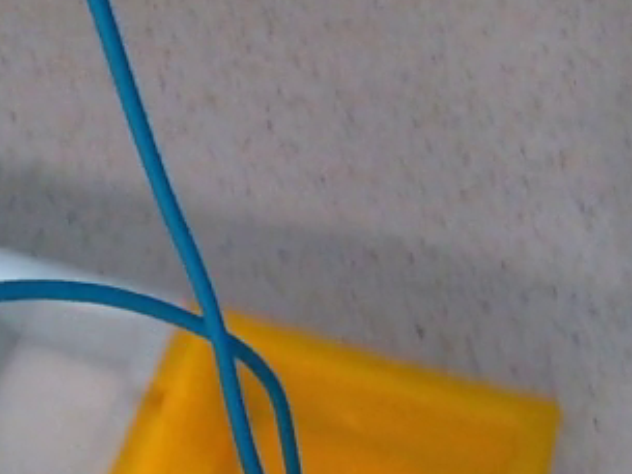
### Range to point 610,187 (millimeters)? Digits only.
347

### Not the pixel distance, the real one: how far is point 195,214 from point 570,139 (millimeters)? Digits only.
171

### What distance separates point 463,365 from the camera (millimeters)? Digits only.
318

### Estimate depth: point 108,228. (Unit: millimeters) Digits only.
384

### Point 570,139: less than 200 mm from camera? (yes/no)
No.

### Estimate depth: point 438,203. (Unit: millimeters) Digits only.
358

